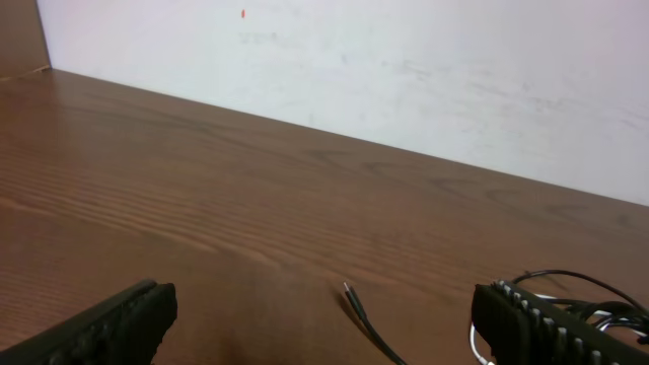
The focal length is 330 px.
how far away is pixel (470, 301) from the camera in this shot
Roughly is fine.
=> 32 centimeters
In this image, which is closer: pixel (582, 335) or pixel (534, 177)?
=> pixel (582, 335)
Pick the farther one: pixel (350, 112) or pixel (615, 287).
=> pixel (350, 112)
Quick one: depth of pixel (62, 297)? Roughly is fine.
=> 24 centimeters
How far is pixel (20, 147) from where the picture was taken? Roughly is fine.
=> 38 centimeters
I'd like to know the distance between pixel (615, 287) and pixel (470, 301). Roughly is fine.
=> 21 centimeters
